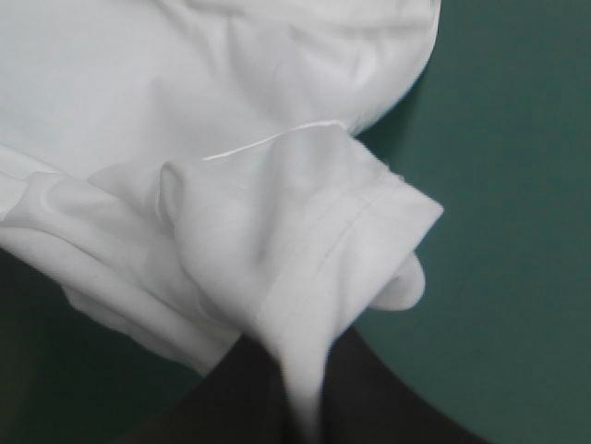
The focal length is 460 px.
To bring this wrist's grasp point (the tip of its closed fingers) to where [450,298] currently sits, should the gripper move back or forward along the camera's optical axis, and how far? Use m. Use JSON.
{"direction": "forward", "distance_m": 0.247}

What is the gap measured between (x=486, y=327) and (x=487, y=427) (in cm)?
7.1

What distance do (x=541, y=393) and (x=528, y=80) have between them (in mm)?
269

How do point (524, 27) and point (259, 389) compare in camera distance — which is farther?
point (524, 27)

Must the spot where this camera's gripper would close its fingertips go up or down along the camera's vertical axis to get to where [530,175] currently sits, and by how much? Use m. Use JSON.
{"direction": "up", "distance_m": 0.054}

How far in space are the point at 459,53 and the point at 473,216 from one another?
0.542ft

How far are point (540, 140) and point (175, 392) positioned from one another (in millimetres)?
372

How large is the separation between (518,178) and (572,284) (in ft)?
0.310

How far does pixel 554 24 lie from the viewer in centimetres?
44.2

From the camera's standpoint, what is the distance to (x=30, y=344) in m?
0.377

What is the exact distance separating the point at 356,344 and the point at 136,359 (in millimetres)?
327

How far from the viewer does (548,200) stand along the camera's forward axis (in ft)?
1.274

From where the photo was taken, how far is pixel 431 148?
0.413 meters

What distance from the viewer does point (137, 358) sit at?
36.8 centimetres

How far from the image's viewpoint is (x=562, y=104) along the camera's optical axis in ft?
1.354

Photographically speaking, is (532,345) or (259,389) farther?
(532,345)

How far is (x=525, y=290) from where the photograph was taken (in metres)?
0.367

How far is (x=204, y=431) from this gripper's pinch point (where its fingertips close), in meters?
0.063

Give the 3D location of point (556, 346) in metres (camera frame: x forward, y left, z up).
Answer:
(0.352, -0.200, -0.111)

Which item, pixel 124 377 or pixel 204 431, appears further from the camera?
pixel 124 377

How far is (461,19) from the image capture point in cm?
45.6

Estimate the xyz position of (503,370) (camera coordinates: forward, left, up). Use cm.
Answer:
(34.9, -15.9, -12.9)

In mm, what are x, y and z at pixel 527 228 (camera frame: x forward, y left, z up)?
(383, -194, -23)

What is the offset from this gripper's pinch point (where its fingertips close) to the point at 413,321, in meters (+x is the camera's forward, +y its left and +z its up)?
(0.243, -0.093, -0.064)

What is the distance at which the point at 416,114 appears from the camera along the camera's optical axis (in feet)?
1.400
